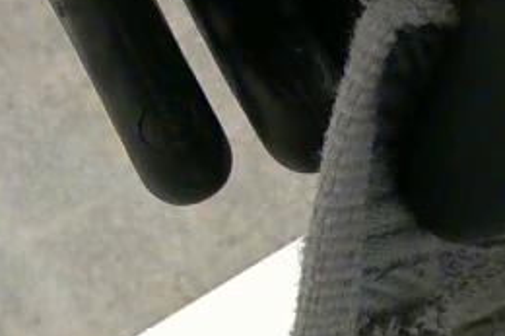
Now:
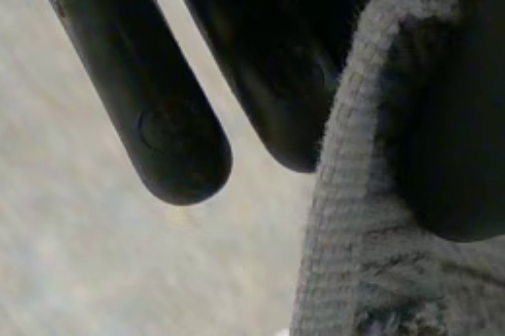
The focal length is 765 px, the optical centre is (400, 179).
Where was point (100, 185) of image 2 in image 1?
[43, 122]
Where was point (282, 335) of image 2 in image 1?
[233, 278]
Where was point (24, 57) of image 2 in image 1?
out of view
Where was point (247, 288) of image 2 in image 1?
[197, 230]
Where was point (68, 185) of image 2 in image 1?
[10, 121]
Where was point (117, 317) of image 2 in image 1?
[62, 258]
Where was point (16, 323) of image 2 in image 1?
out of view
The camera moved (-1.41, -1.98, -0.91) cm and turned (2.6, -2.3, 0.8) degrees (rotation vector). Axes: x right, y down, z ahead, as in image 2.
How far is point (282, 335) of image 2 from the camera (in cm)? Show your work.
In image 1: (233, 278)
Lens distortion: small
Corrected for the turn = (233, 278) rotated by (-2.6, 2.3, -0.8) degrees = (266, 315)
Shift in y = 315 − 335 = -20 px
Pixels from centre = 315 − 179 = 136 px
Depth = (focal length × move down − pixels from centre × move ahead) / shift = (765 × (-1.98) − 136 × (-0.91)) / (-20) = (-1514.7 − (-123.76)) / (-20) = -1390.94 / (-20) = 69.5 cm
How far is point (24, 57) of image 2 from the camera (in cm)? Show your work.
In image 1: out of view, so can't triangulate
Estimated depth ≈ 61.2 cm
